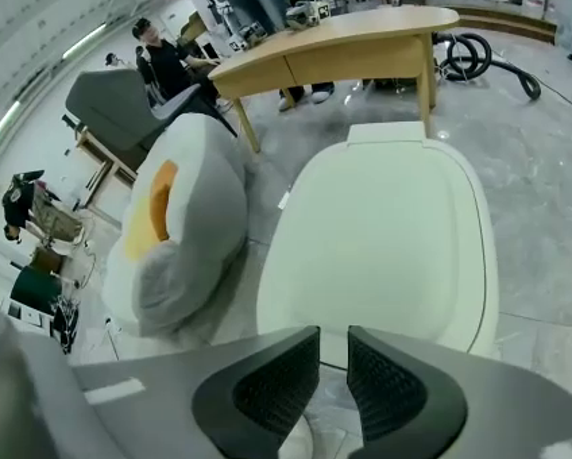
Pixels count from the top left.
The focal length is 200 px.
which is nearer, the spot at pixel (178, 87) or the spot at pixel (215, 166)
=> The spot at pixel (215, 166) is closer.
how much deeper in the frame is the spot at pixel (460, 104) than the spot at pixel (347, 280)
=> 49.3 centimetres, approximately.
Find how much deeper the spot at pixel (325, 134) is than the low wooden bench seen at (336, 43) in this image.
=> Just about 51.0 centimetres.
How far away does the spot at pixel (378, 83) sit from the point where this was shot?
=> Somewhere near 96.7 centimetres.
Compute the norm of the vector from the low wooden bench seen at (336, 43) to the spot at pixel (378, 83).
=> 78.6 centimetres
